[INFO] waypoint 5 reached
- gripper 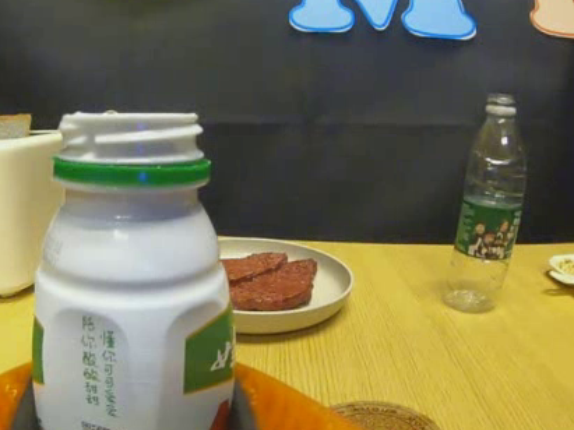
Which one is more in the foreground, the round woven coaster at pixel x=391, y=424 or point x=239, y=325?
The round woven coaster at pixel x=391, y=424.
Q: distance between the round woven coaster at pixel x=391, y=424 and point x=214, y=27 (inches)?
Approx. 26.5 in.
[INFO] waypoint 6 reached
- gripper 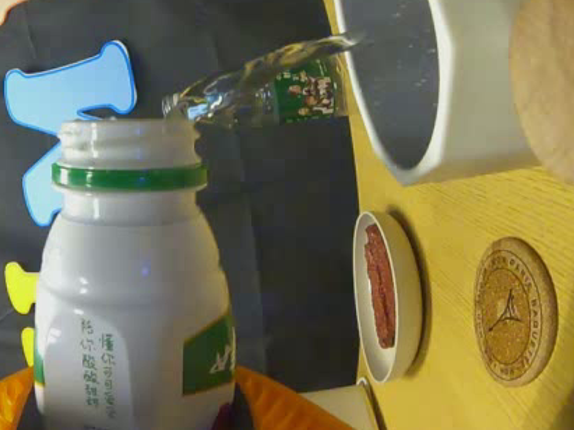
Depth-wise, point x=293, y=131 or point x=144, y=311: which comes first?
Point x=144, y=311.
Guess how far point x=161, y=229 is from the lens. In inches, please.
Approx. 3.6 in.
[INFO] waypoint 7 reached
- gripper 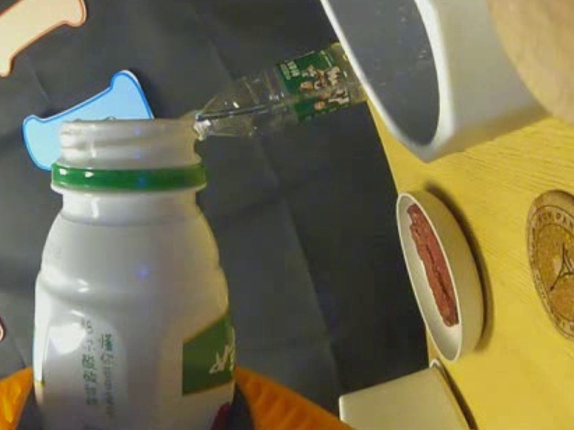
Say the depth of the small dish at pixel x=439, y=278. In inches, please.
Approx. 16.8 in.
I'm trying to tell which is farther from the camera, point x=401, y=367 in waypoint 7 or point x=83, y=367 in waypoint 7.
Point x=401, y=367 in waypoint 7.
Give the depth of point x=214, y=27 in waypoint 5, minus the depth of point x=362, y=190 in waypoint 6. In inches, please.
3.5 in.
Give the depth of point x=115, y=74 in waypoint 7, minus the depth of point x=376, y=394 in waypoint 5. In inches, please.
20.9 in.
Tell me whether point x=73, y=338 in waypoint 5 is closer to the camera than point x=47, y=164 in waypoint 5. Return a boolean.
True
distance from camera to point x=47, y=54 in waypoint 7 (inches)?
Approx. 31.9 in.
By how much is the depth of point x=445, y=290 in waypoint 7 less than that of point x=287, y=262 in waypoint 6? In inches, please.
14.4 in.
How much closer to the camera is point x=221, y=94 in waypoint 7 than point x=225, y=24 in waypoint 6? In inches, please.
13.8 in.
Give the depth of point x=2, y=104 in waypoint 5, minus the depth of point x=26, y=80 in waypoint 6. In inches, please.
-5.5 in.
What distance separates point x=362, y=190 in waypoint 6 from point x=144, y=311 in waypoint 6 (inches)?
Approx. 20.3 in.
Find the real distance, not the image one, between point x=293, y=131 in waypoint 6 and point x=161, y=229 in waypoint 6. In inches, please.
Approx. 27.1 in.
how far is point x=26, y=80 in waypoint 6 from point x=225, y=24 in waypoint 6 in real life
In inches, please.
Approx. 17.0 in.
